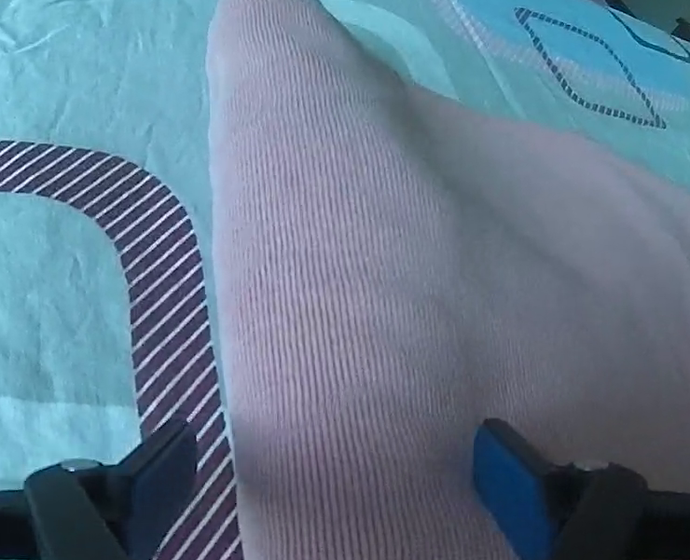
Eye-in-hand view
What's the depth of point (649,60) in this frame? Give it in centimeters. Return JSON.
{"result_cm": 52.3}
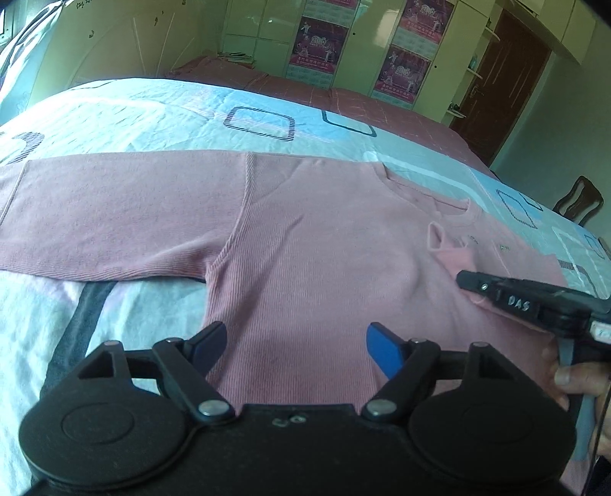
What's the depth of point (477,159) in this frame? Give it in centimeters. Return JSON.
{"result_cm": 136.6}
